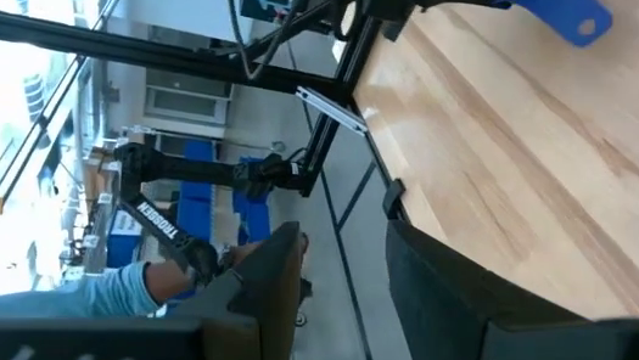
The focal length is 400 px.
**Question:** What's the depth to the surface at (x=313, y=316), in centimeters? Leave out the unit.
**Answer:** 278.3

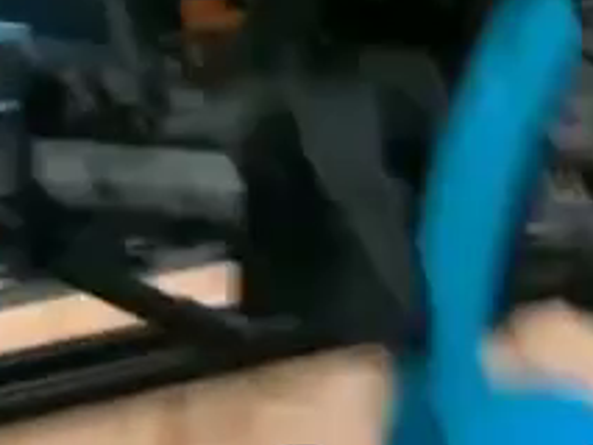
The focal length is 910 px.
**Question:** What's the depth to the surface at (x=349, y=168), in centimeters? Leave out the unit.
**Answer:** 19.0

